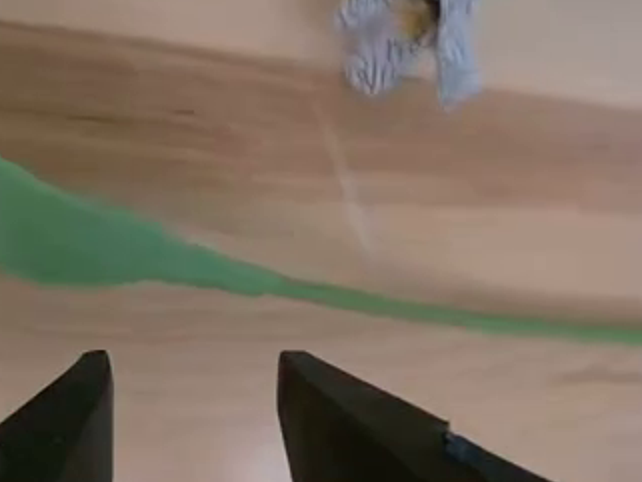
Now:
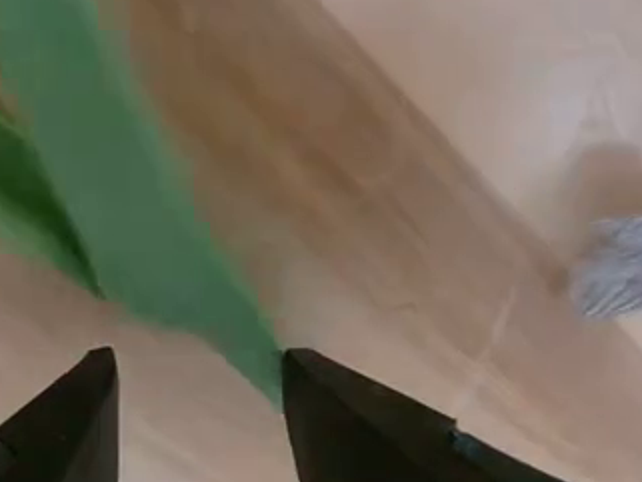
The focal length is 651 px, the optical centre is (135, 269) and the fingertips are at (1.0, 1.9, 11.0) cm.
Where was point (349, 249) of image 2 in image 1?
[167, 162]
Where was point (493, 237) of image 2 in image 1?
[264, 82]
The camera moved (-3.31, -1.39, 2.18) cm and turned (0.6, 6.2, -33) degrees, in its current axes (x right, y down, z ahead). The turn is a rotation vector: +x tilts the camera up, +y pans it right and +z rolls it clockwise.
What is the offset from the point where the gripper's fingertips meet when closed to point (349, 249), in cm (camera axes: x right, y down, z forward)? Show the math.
Match in image 1: (167, 162)
Lens distortion: small
Without the rotation = (167, 162) rotated by (-0.6, -6.2, 33) degrees = (151, 184)
Parallax in x = 151 - 349 = -198 px
Pixels from centre = 151 - 135 = 16 px
Depth = (focal length × move right - pixels from centre × move ahead) / parallax = (651 × (-3.31) - 16 × 2.18) / (-198) = (-2154.81 - 34.88) / (-198) = -2189.69 / (-198) = 11.1 cm
Right of the camera = (x - centre x) × depth / focal length = (349 - 135) × 11.1 / 651 = 3.6 cm
Down from the camera = (y - centre y) × depth / focal length = (249 - 269) × 11.1 / 651 = -0.3 cm
From the fingertips = (right, down, depth) - fingertips = (3.6, -0.3, 11.1) - (1.0, 1.9, 11.0) = (2.6, -2.2, 0.1) cm
Between the fingers? no
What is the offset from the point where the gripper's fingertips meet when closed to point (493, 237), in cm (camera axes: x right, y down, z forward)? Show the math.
Match in image 1: (264, 82)
Lens distortion: small
Without the rotation = (264, 82) rotated by (-0.6, -6.2, 33) degrees = (272, 172)
Parallax in x = 272 - 493 = -221 px
Pixels from centre = 272 - 135 = 137 px
Depth = (focal length × move right - pixels from centre × move ahead) / parallax = (651 × (-3.31) - 137 × 2.18) / (-221) = (-2154.81 - 298.66) / (-221) = -2453.47 / (-221) = 11.1 cm
Right of the camera = (x - centre x) × depth / focal length = (493 - 135) × 11.1 / 651 = 6.1 cm
Down from the camera = (y - centre y) × depth / focal length = (237 - 269) × 11.1 / 651 = -0.5 cm
From the fingertips = (right, down, depth) - fingertips = (6.1, -0.5, 11.1) - (1.0, 1.9, 11.0) = (5.1, -2.4, 0.1) cm
Between the fingers? no
